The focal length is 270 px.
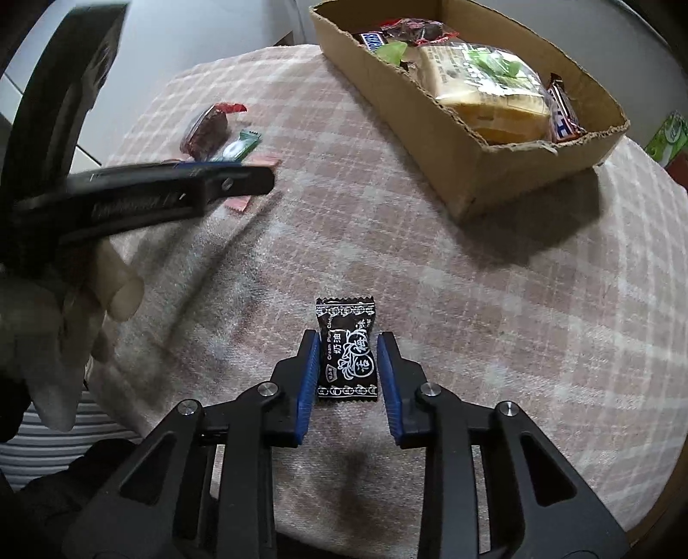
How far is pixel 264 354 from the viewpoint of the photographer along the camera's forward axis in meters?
0.133

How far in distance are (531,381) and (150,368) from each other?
0.237 metres

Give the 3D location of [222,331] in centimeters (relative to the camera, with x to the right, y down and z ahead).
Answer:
(-7.2, 3.5, 14.1)

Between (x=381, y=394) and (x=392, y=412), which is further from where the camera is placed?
(x=381, y=394)

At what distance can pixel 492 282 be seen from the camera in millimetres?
127

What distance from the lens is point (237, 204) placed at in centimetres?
16.8

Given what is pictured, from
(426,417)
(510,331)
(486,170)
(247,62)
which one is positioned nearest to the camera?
(426,417)

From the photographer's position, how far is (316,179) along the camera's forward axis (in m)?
0.164

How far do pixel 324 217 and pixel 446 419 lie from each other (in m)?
0.124

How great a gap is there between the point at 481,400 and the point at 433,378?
0.029m

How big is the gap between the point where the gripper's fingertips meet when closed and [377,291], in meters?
0.031

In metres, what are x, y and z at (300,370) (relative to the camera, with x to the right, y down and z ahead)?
(-0.016, 0.034, 0.087)

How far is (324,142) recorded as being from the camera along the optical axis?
17.3 cm

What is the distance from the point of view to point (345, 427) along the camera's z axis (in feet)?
0.380

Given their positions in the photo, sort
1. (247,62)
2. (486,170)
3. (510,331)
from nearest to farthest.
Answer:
(486,170) → (510,331) → (247,62)

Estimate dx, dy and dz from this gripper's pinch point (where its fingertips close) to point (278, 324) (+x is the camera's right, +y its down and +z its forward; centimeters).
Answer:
(-3.7, -0.8, 0.8)

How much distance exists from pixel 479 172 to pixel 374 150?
0.292 ft

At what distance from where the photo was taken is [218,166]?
0.386ft

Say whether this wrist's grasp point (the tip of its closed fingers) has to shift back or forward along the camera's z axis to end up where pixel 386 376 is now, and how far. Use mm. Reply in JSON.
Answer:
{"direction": "back", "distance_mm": 40}

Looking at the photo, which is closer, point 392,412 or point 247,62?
point 392,412

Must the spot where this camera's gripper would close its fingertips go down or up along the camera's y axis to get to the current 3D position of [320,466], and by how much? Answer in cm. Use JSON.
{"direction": "down", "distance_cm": 6.5}

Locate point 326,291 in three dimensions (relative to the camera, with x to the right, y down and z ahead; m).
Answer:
(-0.010, 0.010, 0.139)

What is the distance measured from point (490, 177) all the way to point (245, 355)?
0.150m

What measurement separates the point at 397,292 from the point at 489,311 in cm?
5.1

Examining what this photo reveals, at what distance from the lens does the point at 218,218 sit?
167mm

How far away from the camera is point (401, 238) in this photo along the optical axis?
14.3cm

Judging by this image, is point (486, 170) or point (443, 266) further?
point (443, 266)
